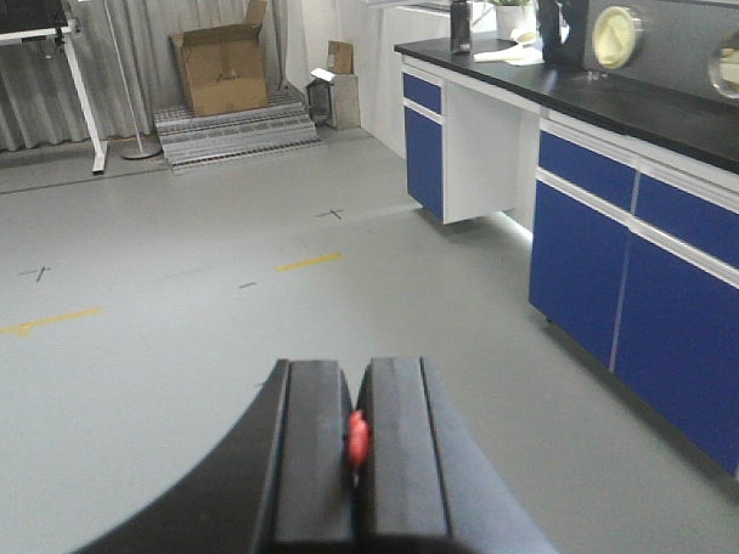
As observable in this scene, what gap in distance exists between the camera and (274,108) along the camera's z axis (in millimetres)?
3861

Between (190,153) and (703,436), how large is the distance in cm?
306.5

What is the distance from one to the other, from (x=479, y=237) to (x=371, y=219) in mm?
520

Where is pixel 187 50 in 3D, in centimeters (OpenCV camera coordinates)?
(-109.5, -136.8, 354.7)

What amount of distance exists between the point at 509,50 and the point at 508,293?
0.84m

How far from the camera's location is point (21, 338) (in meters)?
2.06

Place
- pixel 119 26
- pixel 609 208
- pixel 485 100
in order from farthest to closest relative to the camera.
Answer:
pixel 119 26, pixel 485 100, pixel 609 208

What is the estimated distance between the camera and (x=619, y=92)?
154.2 centimetres

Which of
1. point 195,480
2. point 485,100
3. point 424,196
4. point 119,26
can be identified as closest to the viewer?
point 195,480

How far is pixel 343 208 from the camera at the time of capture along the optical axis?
9.420 feet

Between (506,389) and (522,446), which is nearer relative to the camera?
(522,446)

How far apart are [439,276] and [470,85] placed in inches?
27.55

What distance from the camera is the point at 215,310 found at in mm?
2138

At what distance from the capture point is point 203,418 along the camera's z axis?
1.66 metres

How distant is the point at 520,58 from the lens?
6.460ft

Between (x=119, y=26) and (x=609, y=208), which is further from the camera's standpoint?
(x=119, y=26)

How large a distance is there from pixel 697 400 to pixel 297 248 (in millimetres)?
1600

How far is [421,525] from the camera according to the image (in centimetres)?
7.7

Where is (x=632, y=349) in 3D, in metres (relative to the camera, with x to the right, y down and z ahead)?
(0.650, 0.178, 1.523)

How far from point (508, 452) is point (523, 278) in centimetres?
84.4

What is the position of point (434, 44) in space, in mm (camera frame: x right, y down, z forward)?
(260, -935, 2381)

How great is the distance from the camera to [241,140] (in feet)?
12.00
